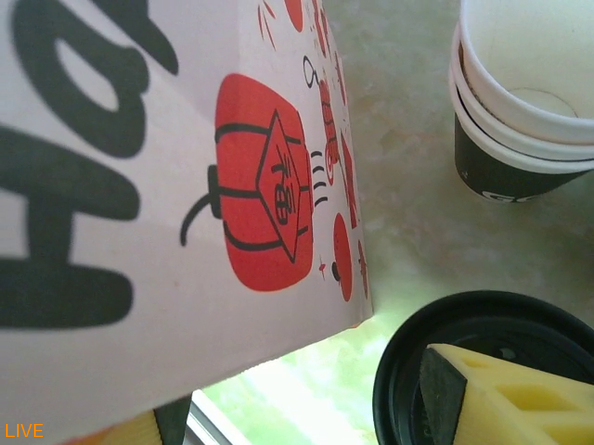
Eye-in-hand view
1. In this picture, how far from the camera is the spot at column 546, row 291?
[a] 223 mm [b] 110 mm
[a] 223 mm
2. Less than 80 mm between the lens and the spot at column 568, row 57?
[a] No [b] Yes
[a] No
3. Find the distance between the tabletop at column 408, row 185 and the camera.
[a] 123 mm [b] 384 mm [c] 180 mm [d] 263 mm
[d] 263 mm
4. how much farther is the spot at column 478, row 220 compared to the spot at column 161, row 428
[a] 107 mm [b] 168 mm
[b] 168 mm
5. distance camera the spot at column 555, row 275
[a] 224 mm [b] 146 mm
[a] 224 mm
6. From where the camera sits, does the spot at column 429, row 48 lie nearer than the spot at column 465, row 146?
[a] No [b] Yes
[a] No
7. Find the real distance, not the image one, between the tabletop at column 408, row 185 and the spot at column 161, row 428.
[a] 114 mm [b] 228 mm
[b] 228 mm
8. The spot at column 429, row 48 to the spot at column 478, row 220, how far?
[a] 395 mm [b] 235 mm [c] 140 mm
[c] 140 mm
